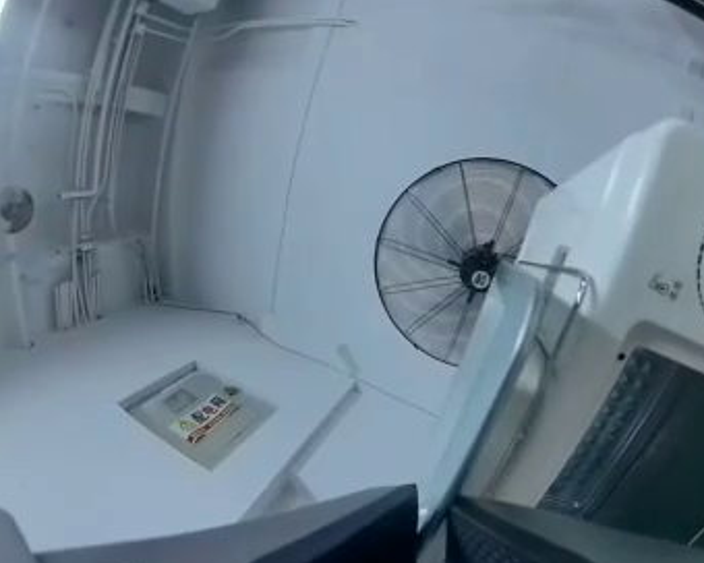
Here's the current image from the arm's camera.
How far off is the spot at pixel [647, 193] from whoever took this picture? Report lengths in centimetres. 7.0 cm
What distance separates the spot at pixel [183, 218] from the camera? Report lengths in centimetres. 204.0 cm
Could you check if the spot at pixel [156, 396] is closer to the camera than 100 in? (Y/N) Y
